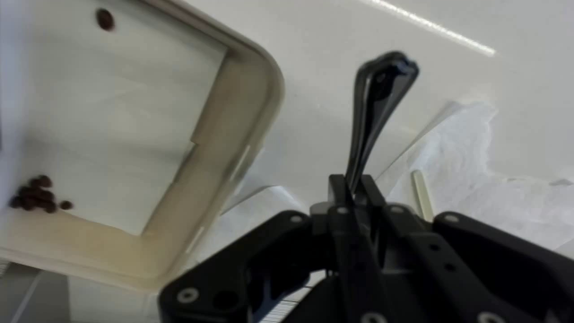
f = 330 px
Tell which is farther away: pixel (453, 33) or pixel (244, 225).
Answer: Pixel (244, 225).
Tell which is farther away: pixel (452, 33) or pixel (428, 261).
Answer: Pixel (452, 33).
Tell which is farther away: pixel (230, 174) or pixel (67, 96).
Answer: Pixel (230, 174).
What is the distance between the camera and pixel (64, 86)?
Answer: 219 mm.
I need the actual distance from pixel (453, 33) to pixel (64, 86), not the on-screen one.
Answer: 265 mm.
